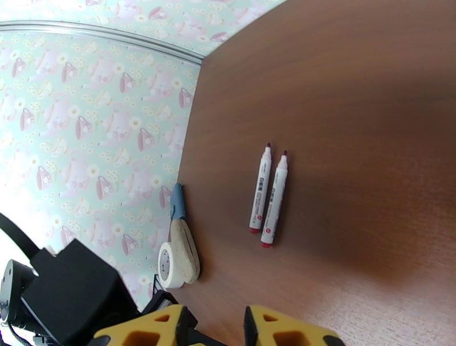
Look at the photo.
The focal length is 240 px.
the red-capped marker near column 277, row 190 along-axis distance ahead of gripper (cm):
21.2
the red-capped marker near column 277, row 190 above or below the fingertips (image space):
above
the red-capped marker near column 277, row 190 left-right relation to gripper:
right
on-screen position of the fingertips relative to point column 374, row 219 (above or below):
below
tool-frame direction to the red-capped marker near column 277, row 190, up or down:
down
